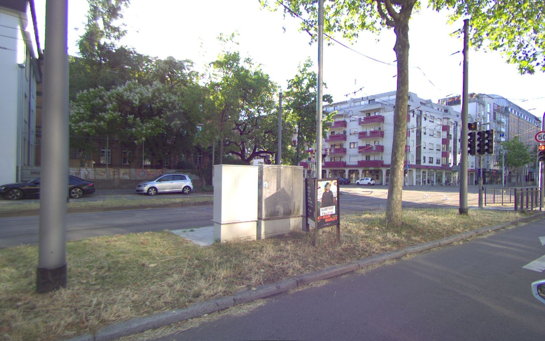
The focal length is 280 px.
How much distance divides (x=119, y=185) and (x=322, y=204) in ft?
77.0

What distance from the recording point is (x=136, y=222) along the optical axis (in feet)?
28.2

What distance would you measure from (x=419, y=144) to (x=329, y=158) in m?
18.0

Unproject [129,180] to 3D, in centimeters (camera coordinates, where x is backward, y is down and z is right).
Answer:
(-2438, 62, -1267)

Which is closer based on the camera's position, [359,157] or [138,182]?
[138,182]

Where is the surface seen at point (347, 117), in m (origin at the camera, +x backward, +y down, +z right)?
(-60.00, -11.36, 15.62)

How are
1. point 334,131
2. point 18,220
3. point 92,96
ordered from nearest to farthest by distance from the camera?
point 18,220, point 92,96, point 334,131

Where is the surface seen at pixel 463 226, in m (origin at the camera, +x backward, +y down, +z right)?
(-7.33, 1.36, 4.96)

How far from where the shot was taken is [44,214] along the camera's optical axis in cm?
300

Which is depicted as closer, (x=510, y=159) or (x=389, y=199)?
(x=389, y=199)

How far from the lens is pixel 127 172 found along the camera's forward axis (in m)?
24.4

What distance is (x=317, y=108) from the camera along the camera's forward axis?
5.32 metres

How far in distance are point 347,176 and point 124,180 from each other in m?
49.7

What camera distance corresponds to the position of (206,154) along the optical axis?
159 ft

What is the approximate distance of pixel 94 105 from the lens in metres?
23.2

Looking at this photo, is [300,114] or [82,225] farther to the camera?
[300,114]

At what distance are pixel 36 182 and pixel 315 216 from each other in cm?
398

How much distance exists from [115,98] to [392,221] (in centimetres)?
2223

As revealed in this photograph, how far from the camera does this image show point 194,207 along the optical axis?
39.8ft

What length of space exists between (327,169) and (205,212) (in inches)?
2172

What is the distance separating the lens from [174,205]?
12.8 meters

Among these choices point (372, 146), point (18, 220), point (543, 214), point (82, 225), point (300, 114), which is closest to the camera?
point (82, 225)

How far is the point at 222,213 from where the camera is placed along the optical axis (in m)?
5.26
